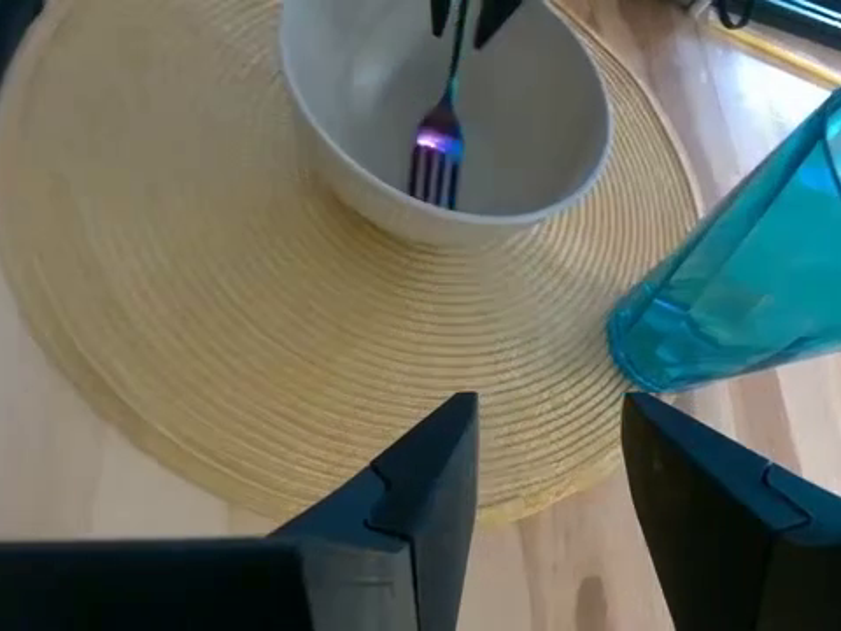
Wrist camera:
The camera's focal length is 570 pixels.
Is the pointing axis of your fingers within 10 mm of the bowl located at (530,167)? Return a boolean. false
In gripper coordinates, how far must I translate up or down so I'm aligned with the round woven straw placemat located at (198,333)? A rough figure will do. 33 mm down
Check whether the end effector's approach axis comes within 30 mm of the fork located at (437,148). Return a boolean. false
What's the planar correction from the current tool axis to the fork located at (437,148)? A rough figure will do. 44 mm left; 35 mm up
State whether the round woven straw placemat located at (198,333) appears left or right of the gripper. left
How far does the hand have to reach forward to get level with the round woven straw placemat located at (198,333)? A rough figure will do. roughly 121 mm
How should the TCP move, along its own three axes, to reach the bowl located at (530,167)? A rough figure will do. 2 mm right; 24 mm up; 208 mm forward
